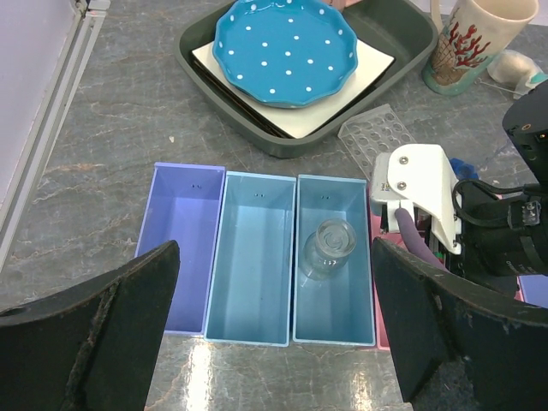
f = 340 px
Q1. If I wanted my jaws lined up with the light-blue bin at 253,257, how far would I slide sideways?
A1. From here, 2.8 centimetres to the left.

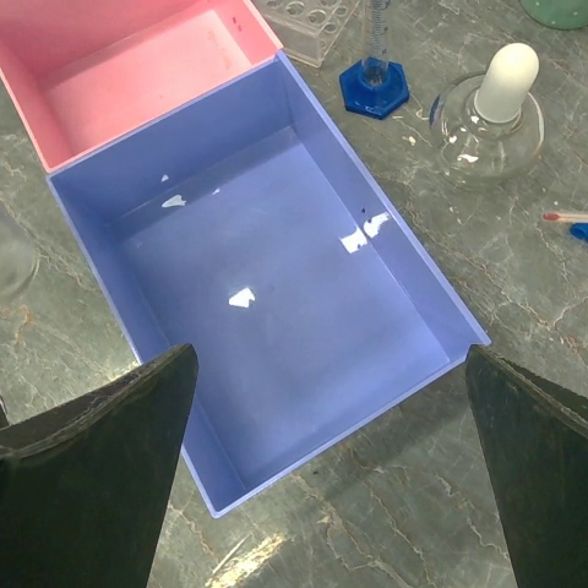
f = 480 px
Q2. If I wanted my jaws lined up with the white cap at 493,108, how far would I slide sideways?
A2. From here, 9.9 centimetres to the right.

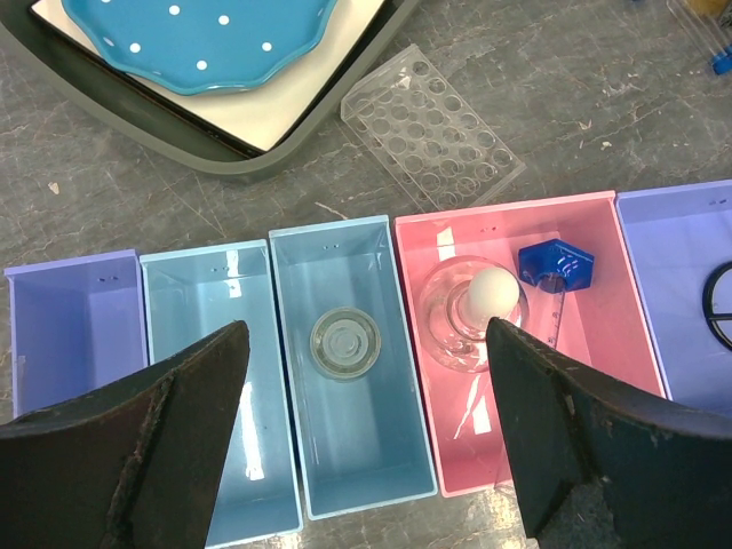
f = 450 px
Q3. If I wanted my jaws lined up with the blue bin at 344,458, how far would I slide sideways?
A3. From here, 1.8 centimetres to the left.

